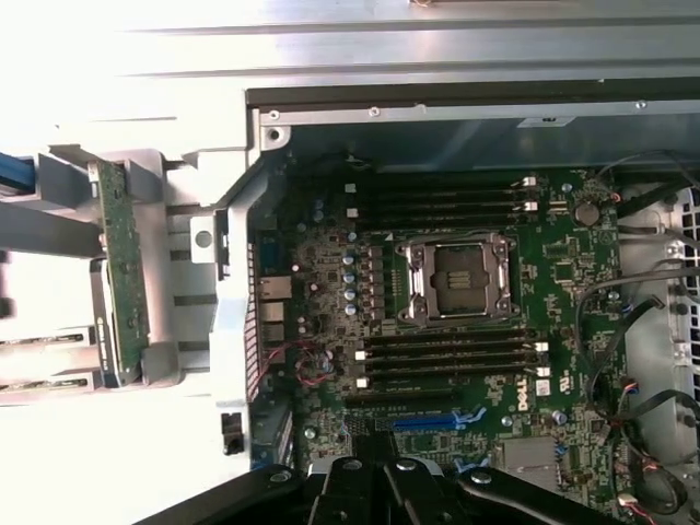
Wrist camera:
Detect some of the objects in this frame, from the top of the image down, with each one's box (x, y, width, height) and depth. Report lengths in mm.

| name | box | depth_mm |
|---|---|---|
| black cable bundle | [596, 150, 104, 68] | 378 |
| green circuit board | [89, 161, 60, 225] | 313 |
| green circuit board | [256, 170, 363, 344] | 352 |
| green computer motherboard | [256, 170, 363, 344] | 353 |
| black cable bundle | [618, 225, 82, 25] | 383 |
| black cable bundle | [573, 268, 127, 102] | 321 |
| black cable bundle | [586, 296, 79, 124] | 356 |
| black cable bundle | [612, 389, 88, 126] | 359 |

